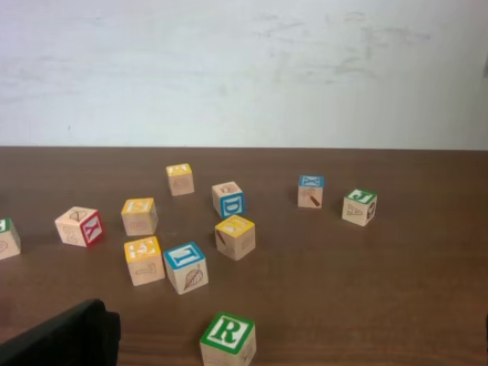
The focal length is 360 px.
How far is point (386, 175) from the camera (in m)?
0.54
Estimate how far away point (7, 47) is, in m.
0.54
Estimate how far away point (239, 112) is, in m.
0.60
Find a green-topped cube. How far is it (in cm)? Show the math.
Location: (361, 200)
Edge pixels: (357, 223), (361, 189)
Size in pixels = sqrt((361 - 357)^2 + (223 - 189)^2) = 34 px
Real size: about 4.0 cm
Distance = focal length * real size / size in pixels = 360 * 4.0 / 34 = 42.4 cm
